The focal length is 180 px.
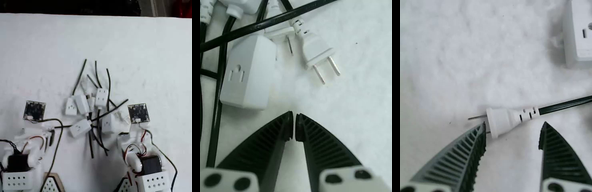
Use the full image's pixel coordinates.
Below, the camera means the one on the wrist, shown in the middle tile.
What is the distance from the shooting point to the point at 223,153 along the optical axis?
13.8 cm

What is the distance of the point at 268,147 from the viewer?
9.6 cm

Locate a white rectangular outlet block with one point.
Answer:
(249, 73)

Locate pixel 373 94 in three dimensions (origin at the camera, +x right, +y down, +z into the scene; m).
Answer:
(0.057, -0.001, 0.132)

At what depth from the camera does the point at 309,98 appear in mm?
136

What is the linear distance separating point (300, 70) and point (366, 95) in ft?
0.173

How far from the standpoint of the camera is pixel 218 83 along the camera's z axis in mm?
135

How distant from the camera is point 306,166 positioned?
0.432 feet

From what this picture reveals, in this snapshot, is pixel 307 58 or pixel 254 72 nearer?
pixel 254 72

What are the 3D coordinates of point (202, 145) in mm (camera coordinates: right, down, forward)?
(-71, 38, 140)

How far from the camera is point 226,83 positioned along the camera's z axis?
0.123 m

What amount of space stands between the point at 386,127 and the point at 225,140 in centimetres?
11.9

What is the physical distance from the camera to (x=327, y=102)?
5.30 inches

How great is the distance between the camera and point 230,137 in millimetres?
138

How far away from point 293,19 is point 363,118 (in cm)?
9.2

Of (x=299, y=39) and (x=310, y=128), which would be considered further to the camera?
(x=299, y=39)

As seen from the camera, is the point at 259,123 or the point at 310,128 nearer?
the point at 310,128

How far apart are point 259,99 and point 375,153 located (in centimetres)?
8.9
